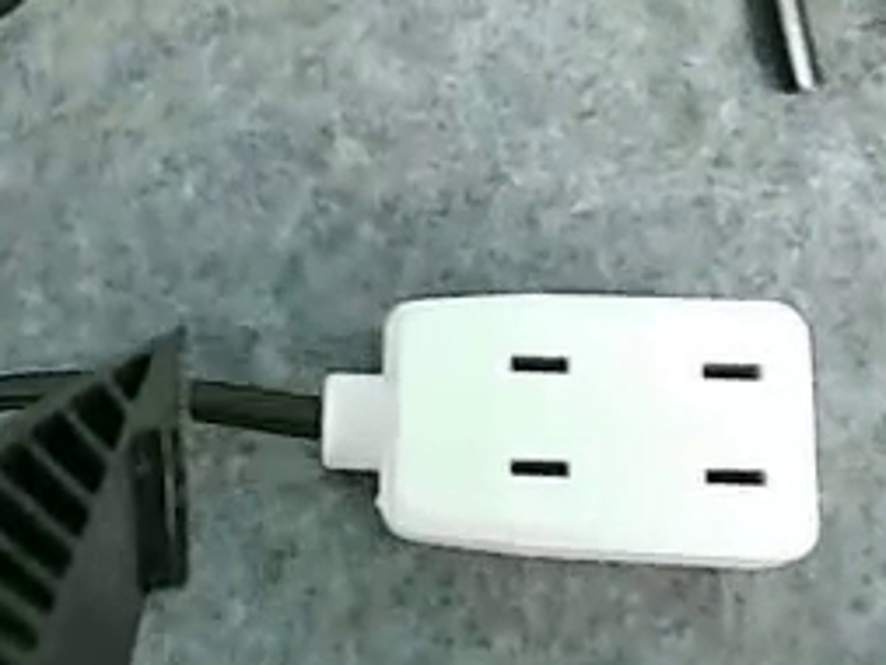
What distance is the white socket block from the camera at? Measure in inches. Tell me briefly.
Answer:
That's 7 inches.
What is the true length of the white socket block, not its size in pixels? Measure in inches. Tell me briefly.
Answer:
Somewhere around 2 inches.
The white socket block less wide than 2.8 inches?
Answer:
Yep.
